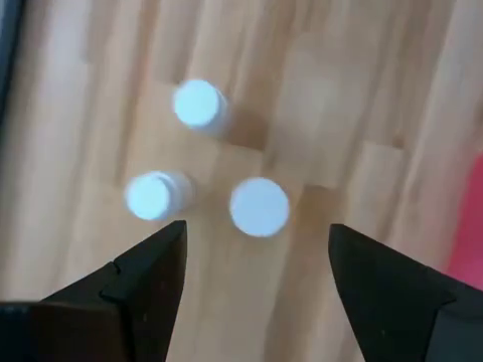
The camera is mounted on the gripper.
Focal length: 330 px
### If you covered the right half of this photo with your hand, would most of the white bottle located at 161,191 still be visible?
yes

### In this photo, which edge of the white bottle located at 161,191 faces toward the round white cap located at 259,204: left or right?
right

